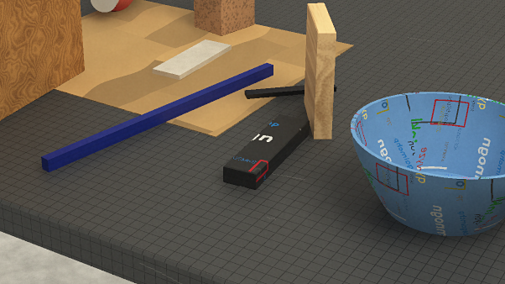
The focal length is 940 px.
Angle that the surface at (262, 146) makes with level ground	0°
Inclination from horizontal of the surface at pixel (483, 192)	71°
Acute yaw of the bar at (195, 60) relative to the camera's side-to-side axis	60°
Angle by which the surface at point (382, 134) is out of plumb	24°
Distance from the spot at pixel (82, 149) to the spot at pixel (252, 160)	13.8 cm
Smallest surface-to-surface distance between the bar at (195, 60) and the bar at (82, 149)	4.9 cm
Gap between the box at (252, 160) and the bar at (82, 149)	8.0 cm
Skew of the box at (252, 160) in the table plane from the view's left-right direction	64°
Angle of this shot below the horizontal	27°
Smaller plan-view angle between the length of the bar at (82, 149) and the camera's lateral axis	48°
